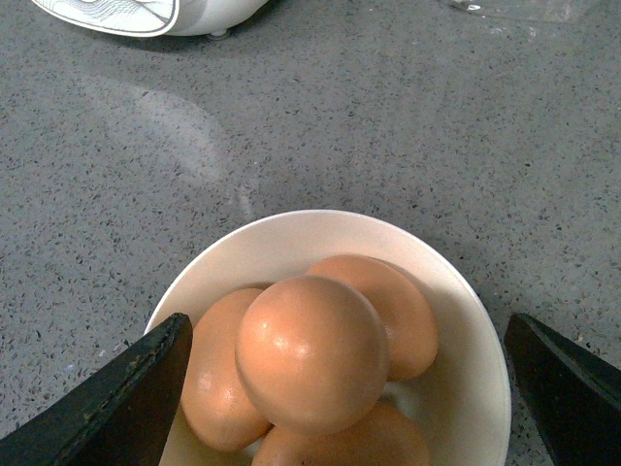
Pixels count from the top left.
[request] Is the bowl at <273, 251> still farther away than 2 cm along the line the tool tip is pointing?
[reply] yes
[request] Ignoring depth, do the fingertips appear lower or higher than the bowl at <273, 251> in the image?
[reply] lower
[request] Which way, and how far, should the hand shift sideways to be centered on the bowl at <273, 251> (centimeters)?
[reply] 2.3 cm left
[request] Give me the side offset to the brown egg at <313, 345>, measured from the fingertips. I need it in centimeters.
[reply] 0.7 cm left
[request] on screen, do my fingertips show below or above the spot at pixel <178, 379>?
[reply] above
